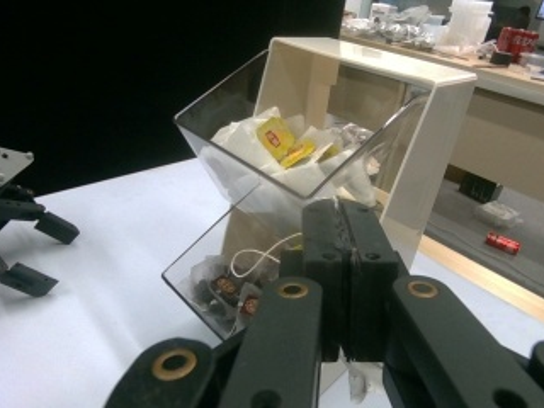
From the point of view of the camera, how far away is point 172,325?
0.356 metres

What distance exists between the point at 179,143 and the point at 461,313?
101.2 cm

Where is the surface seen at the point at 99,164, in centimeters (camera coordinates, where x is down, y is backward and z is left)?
(-9.3, -89.1, 40.0)

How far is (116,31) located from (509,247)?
63.48 inches

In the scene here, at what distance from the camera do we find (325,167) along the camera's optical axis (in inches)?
8.40

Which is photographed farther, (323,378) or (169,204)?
(169,204)

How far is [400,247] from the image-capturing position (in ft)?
0.905

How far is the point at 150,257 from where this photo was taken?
43.5cm

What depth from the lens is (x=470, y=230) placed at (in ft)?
5.439

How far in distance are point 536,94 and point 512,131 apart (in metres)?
0.156

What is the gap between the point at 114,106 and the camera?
852 mm

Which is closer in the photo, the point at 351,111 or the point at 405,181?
the point at 405,181

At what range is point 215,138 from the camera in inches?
10.50

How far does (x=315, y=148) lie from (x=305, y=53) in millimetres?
90

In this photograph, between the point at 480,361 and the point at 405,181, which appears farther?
the point at 405,181

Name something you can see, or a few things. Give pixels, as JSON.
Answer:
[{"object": "white tea bag", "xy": [357, 383]}]

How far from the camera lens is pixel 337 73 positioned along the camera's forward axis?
0.303 m

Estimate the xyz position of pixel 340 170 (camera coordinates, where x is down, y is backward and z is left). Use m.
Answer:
(-0.017, -0.182, -0.034)
